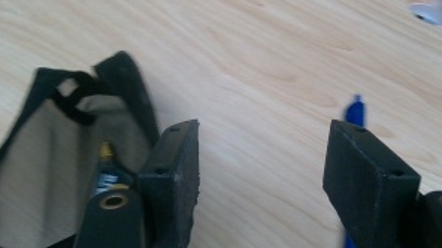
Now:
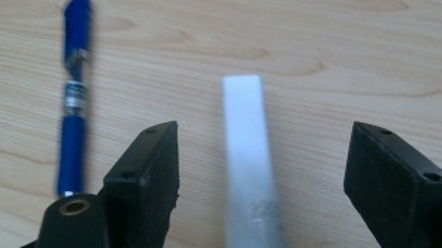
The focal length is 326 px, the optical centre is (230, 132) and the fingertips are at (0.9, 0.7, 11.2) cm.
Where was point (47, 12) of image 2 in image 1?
[326, 103]
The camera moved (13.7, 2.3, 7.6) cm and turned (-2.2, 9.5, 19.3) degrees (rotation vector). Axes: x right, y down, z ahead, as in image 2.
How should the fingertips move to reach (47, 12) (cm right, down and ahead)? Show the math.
Same point in image 1: (326, 103)
Lens distortion: small
Without the rotation = (326, 103) rotated by (2.2, -9.5, -19.3) degrees = (254, 71)
Parallax in x = 254 - 47 = 207 px
Pixels from centre = 254 - 230 = 24 px
Depth = (focal length * move right - pixels from centre * move ahead) / parallax = (326 * 13.7 - 24 * 7.6) / 207 = (4466.2 - 182.4) / 207 = 4283.8 / 207 = 20.7 cm
Right of the camera ~ -11.8 cm
Down from the camera ~ -7.7 cm
From the fingertips = (right, down, depth) - fingertips = (-11.8, -7.7, 20.7) - (0.9, 0.7, 11.2) = (-12.7, -8.4, 9.5) cm
Between the fingers? no
